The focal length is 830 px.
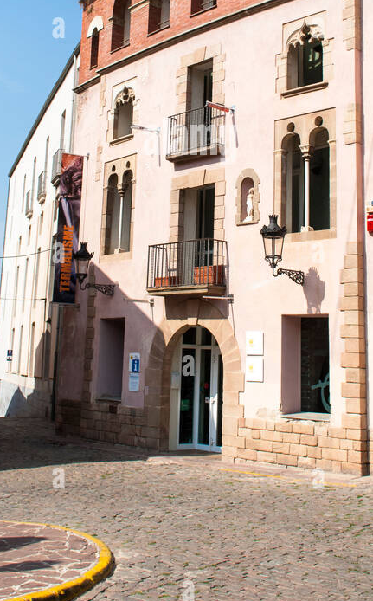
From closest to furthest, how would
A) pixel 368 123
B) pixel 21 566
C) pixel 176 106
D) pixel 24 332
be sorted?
pixel 21 566 < pixel 368 123 < pixel 176 106 < pixel 24 332

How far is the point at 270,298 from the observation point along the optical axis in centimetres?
1637

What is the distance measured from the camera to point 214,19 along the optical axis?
718 inches

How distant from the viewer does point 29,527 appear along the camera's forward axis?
9527 millimetres

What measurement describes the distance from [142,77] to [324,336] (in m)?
8.71

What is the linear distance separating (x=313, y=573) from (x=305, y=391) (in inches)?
336

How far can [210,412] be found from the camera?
1895 cm

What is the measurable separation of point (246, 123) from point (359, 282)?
4673mm

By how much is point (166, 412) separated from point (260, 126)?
6845mm

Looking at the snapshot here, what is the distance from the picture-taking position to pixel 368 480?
14.0 metres

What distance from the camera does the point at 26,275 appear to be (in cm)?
3678

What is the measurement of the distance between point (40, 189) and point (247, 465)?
67.9ft

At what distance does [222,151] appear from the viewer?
17.8 metres

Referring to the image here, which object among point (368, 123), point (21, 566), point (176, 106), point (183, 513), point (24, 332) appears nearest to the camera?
point (21, 566)

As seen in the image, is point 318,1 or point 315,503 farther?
point 318,1

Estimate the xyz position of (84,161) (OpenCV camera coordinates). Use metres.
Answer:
(-2.81, -3.80, 22.43)

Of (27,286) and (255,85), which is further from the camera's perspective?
(27,286)

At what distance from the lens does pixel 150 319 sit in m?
19.4

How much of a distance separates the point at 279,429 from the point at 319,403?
35.3 inches

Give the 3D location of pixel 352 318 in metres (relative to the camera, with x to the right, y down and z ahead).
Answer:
(2.92, 0.30, 14.70)

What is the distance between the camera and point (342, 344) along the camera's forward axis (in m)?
14.9

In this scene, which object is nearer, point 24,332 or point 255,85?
point 255,85

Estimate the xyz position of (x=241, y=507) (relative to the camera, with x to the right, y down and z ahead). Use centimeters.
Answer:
(74, 274, 1159)
